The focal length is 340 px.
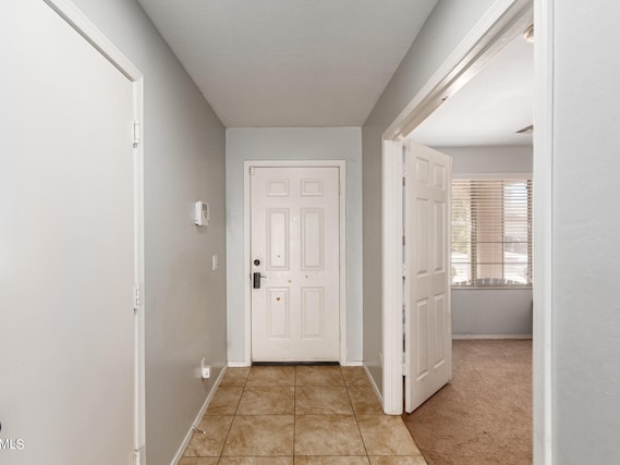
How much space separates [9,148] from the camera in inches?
32.6

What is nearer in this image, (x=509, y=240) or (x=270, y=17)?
(x=270, y=17)

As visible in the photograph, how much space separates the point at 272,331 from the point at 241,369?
47cm

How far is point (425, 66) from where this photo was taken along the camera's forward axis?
5.81 feet

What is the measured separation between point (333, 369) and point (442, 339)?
1.08 m

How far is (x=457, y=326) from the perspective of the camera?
4377 mm

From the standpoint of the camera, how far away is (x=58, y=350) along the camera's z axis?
1.01 metres

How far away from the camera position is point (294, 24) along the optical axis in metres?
1.74

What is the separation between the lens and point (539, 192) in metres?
0.93

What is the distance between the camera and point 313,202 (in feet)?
11.4

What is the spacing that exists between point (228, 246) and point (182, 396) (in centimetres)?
160

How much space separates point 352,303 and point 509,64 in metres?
2.33

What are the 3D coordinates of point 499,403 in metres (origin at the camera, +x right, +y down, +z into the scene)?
(1.48, 1.34, 2.75)

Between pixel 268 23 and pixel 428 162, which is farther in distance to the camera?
pixel 428 162

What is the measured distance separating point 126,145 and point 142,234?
0.39 metres

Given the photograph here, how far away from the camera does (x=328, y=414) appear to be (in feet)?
8.28

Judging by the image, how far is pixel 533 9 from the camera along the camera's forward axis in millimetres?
996

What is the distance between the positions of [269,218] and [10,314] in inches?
105

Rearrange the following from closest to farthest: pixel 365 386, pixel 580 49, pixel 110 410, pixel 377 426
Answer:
pixel 580 49 < pixel 110 410 < pixel 377 426 < pixel 365 386

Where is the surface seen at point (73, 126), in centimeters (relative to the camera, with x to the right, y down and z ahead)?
(-77, -34, 108)

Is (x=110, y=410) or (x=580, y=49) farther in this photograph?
(x=110, y=410)

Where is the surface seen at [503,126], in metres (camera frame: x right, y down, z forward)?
(2.01, -1.10, 3.65)

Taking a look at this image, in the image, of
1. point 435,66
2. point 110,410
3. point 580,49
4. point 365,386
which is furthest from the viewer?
point 365,386
